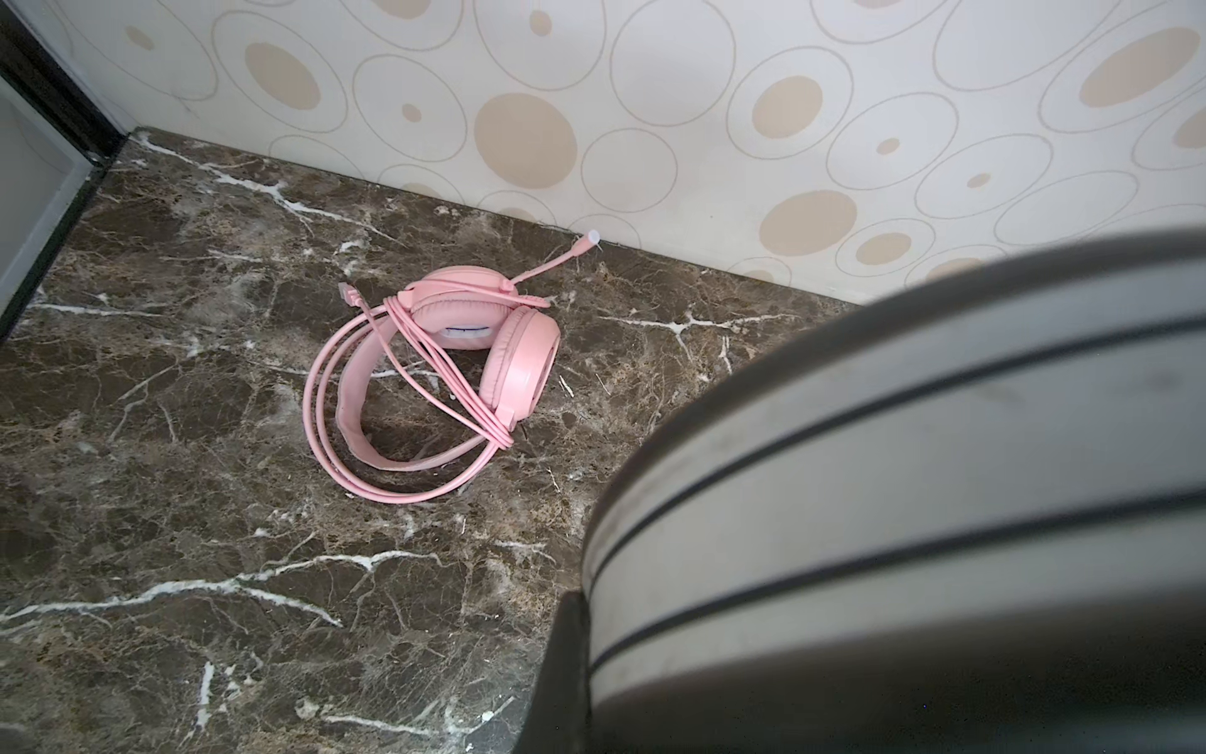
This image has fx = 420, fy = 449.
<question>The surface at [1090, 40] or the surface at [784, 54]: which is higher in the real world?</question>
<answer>The surface at [1090, 40]</answer>
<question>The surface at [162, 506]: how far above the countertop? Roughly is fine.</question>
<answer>0.00 meters</answer>
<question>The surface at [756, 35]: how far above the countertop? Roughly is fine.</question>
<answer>0.25 meters</answer>
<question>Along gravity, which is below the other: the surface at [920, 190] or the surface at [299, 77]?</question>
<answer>The surface at [299, 77]</answer>
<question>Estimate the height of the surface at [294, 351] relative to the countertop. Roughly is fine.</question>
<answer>0.00 meters</answer>
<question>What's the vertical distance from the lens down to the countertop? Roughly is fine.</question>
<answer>0.44 meters</answer>
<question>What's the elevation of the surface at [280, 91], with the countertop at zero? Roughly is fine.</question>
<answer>0.08 meters</answer>
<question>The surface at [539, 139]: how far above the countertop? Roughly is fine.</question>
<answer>0.11 meters</answer>
